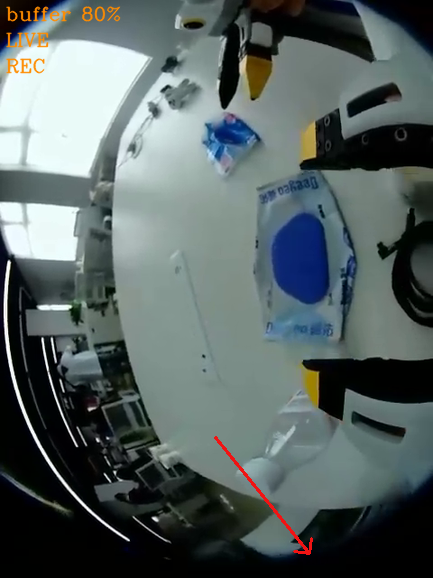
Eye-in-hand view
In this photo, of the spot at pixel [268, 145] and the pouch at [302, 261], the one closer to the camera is the pouch at [302, 261].
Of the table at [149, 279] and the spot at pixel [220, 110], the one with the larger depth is the table at [149, 279].
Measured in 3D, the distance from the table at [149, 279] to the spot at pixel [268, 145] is 46.9 cm.
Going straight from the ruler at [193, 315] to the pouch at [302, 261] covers 25.4 cm.
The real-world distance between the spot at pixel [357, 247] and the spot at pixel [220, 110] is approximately 42.8 cm.
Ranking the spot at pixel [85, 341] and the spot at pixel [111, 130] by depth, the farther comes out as the spot at pixel [85, 341].
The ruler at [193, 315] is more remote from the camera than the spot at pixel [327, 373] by 31.3 cm.
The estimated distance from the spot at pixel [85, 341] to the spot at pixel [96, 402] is 247.3 cm.
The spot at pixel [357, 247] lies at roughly 18.0 cm from the camera.
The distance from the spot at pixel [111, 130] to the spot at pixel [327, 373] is 247.7 cm.
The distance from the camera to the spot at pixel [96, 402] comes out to 191.5 cm.
